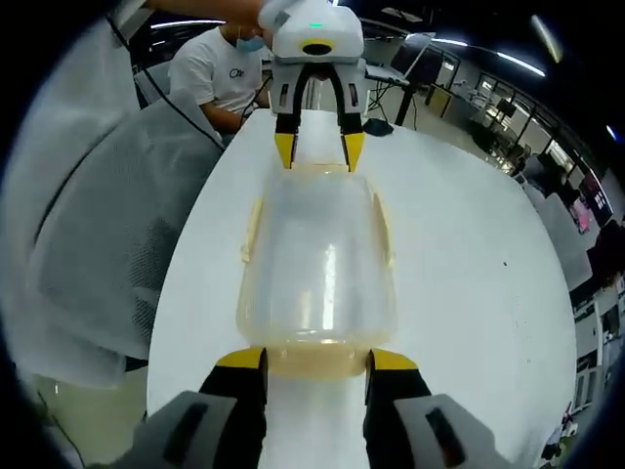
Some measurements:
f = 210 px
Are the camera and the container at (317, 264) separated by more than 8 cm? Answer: yes
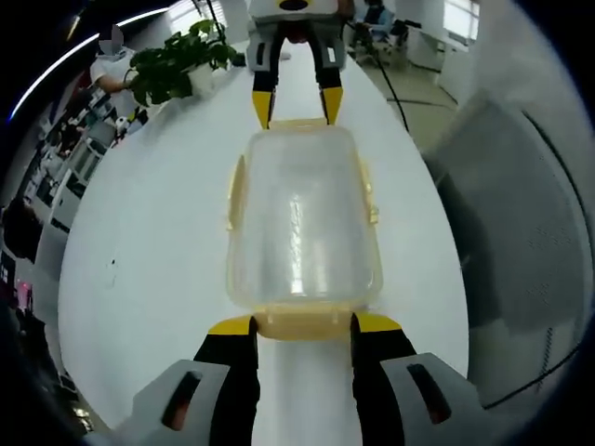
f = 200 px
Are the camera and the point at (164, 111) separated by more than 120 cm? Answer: no
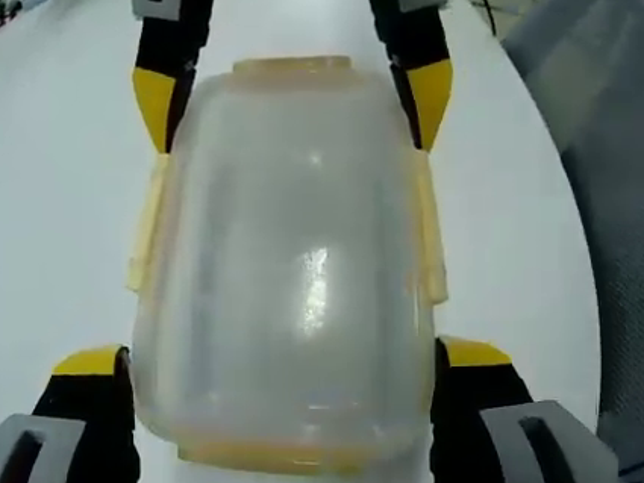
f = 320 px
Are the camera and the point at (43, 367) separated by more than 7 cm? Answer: yes
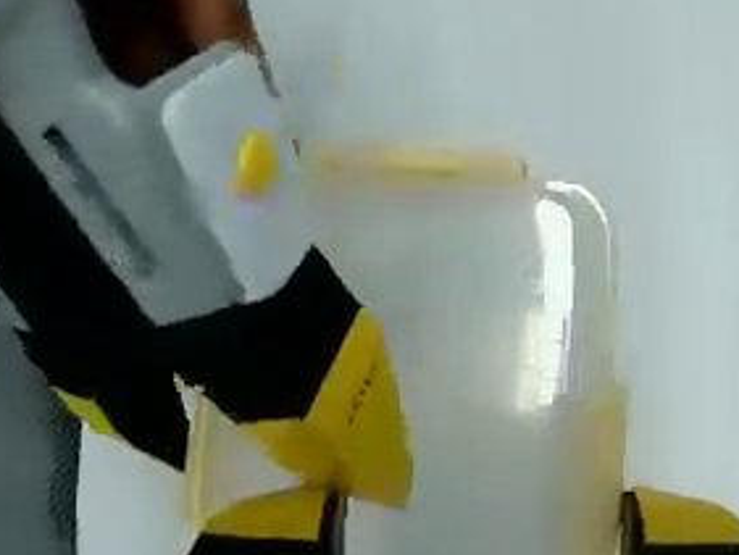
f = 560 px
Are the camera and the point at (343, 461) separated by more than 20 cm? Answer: no
